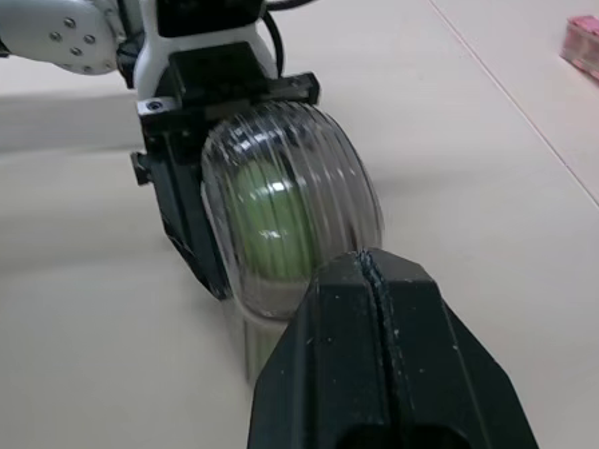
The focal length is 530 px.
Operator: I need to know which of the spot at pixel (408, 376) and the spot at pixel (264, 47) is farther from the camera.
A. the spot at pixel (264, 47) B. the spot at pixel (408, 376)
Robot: A
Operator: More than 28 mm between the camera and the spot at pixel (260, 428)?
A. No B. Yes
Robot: B
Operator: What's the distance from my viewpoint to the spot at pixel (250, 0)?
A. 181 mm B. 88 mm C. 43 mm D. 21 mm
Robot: A
